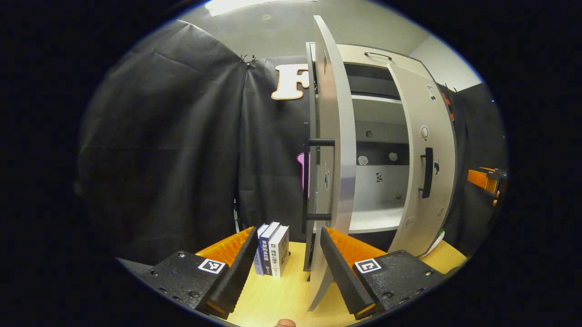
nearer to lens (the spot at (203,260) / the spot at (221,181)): the spot at (203,260)
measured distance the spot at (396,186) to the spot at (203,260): 75.5 centimetres
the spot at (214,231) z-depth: 50.8 centimetres
